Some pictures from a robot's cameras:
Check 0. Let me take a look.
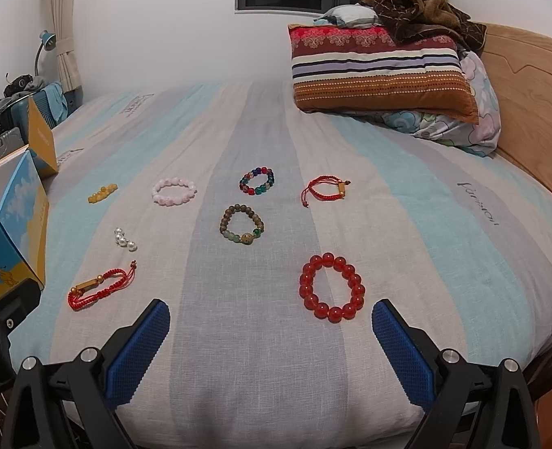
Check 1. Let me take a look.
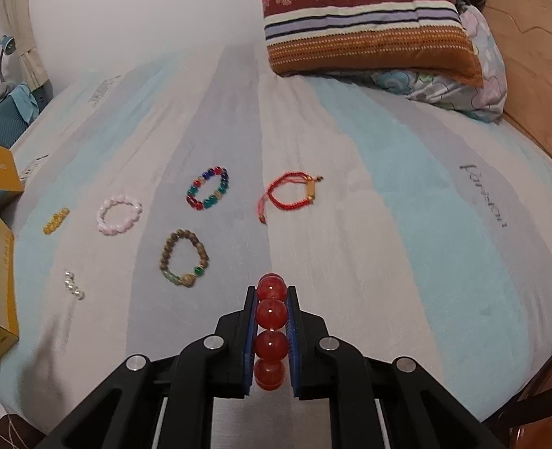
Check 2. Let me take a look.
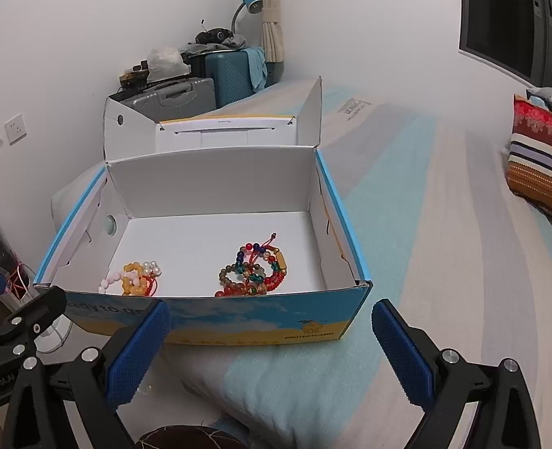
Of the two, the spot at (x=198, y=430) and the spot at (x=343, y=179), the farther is the spot at (x=343, y=179).
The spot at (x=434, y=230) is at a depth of 40.2 cm.
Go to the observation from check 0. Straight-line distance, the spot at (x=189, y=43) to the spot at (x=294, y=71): 64.4 cm.
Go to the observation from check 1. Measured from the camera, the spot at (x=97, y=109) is 65.6 cm away.
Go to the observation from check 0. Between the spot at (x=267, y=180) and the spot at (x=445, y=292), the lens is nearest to the spot at (x=445, y=292).
